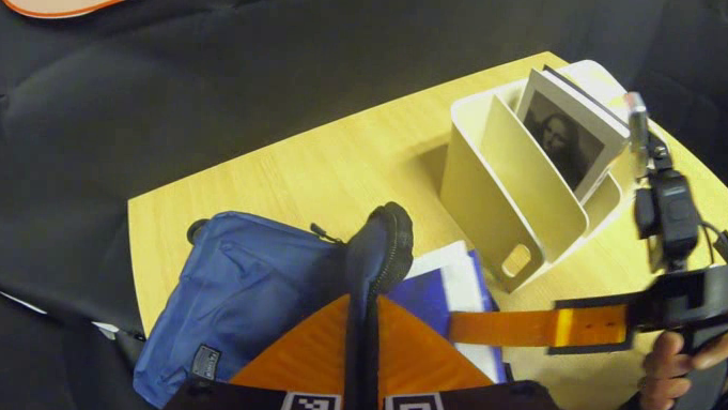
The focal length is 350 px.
- How far is the table at (x=332, y=171) from where the picture was taken?
- 22.3 inches.
- How far is pixel (x=102, y=20) from where the picture was taken?
- 9.7 inches.
- How far is pixel (x=446, y=187) from where the picture was taken?
- 19.5 inches.
- How far is pixel (x=621, y=278) from where the picture was taken?
- 16.8 inches.
- How far is pixel (x=166, y=102) from where the picture was taken?
- 15.8 inches.
